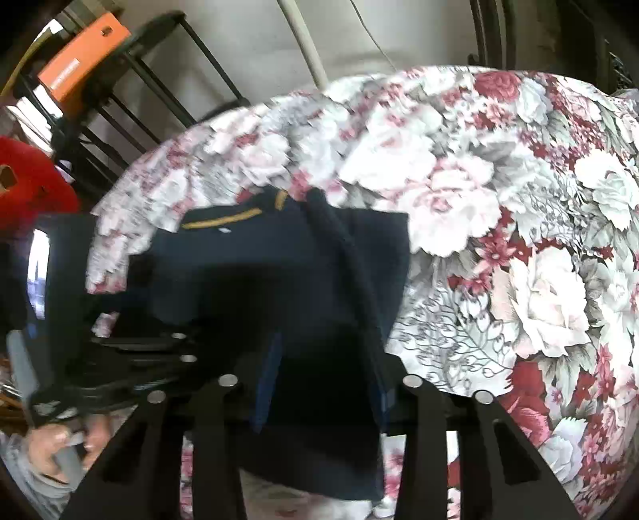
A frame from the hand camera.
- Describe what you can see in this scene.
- A dark top lies on a flower-patterned cover, with black gripper parts in the foreground. A hand shows at the lower left. Behind the cover are dark furniture legs, an orange box and something red.
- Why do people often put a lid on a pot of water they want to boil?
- A lid keeps heat in, so the water boils sooner.
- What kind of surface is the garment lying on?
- It is lying on a surface covered with white, pink and red floral fabric.
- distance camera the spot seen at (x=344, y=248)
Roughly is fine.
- 16 centimetres.
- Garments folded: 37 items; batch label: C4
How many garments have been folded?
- 37 items
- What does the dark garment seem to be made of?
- It seems to be made of soft fabric.
